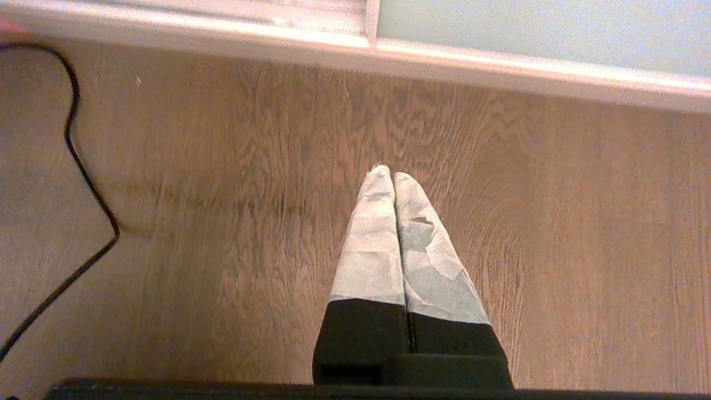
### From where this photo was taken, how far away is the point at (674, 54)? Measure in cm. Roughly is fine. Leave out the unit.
55

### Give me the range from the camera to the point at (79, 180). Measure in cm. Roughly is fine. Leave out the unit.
63

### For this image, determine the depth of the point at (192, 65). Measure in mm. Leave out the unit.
660

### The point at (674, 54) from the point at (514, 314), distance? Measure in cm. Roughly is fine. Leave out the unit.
48

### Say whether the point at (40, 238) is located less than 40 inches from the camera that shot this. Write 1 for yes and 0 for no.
1

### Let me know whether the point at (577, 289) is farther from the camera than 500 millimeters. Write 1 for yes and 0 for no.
1

